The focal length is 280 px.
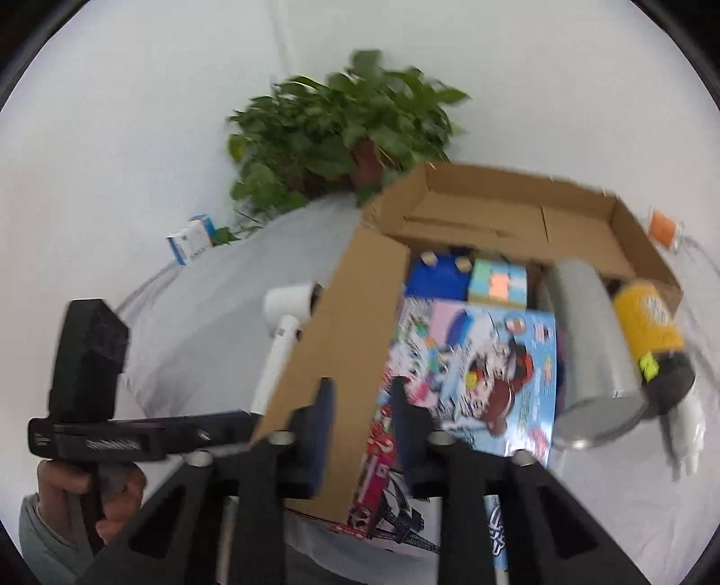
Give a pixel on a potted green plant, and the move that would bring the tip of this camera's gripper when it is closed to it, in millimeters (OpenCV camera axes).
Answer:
(341, 139), offset (-43, -409, 401)

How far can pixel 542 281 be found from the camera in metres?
0.261

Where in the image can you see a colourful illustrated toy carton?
(476, 360)

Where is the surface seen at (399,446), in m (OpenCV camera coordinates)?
(0.013, 0.045, 0.082)

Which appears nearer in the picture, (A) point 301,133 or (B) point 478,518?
(B) point 478,518

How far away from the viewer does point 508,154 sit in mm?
575

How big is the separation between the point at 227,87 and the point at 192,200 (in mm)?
369

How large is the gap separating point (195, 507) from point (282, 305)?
0.888 ft

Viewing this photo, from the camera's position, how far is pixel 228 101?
583 mm

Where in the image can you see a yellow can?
(648,324)

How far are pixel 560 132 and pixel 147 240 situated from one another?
1104mm

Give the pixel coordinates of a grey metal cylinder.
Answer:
(590, 341)

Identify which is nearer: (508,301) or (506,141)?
(508,301)

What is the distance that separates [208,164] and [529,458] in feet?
2.857

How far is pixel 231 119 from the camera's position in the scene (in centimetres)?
61.2

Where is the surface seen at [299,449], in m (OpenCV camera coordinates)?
(-0.019, 0.044, 0.078)

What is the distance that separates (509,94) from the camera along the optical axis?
459 millimetres

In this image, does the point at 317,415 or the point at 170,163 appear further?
the point at 170,163

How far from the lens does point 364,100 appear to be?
0.483m

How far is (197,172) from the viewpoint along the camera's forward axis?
1.998 ft

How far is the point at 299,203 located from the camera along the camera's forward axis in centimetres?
68.0
